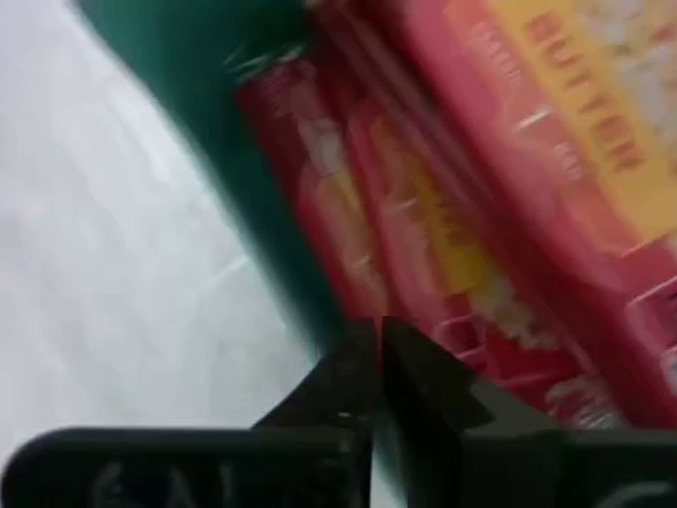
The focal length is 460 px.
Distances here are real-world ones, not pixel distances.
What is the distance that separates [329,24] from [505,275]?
96 mm

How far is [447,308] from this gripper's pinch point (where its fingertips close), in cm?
3.8

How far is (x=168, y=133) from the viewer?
0.196m

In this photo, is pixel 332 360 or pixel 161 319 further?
pixel 161 319

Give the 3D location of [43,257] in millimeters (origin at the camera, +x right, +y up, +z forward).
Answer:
(-123, -1, 187)

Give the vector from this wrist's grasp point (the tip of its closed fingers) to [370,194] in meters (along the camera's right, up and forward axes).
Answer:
(0.002, 0.039, 0.040)

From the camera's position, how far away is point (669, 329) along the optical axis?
9.6 cm

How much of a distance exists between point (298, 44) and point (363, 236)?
0.076 metres

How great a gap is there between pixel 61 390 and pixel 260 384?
80 millimetres

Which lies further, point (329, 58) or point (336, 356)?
point (329, 58)

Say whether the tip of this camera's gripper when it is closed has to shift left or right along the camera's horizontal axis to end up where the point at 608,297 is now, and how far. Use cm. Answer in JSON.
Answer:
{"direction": "right", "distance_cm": 5.0}

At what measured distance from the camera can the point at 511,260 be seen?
124mm

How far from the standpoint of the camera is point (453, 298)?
138 millimetres

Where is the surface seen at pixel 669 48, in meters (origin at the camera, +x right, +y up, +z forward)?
(0.073, 0.045, 0.101)

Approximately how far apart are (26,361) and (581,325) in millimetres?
200

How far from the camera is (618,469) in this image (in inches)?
1.40

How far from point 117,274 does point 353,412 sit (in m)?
0.157

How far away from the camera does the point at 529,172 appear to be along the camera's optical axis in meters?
0.102

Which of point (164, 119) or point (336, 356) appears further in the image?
point (164, 119)

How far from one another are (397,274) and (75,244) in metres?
0.136

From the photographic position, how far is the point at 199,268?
0.188m

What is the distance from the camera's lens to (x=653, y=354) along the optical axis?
97 millimetres

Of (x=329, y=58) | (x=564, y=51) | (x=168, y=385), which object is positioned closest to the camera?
(x=564, y=51)

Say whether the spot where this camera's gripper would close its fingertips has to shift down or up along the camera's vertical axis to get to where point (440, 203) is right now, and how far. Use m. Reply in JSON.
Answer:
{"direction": "up", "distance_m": 0.035}

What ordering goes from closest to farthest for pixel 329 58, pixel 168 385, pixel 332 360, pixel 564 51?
pixel 332 360 → pixel 564 51 → pixel 329 58 → pixel 168 385

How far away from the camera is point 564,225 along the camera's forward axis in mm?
101

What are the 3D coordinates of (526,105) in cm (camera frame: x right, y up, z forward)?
(4.2, 3.3, 10.3)
